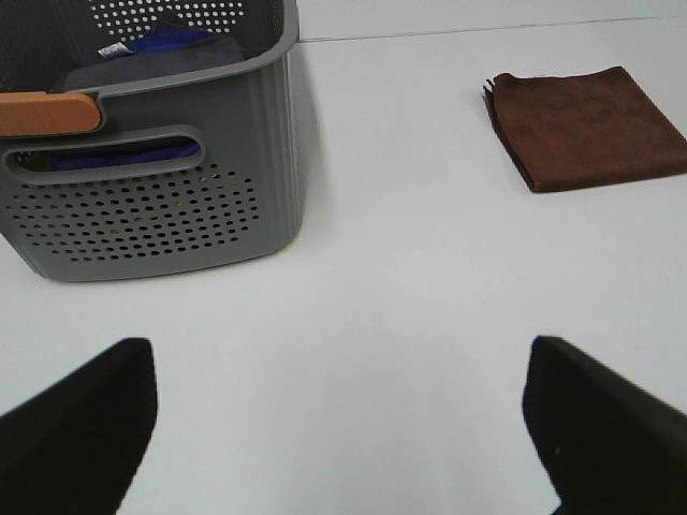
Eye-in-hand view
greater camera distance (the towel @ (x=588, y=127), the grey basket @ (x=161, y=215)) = the towel
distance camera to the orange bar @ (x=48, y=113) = 28.5 cm
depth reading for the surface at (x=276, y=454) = 34.3 cm
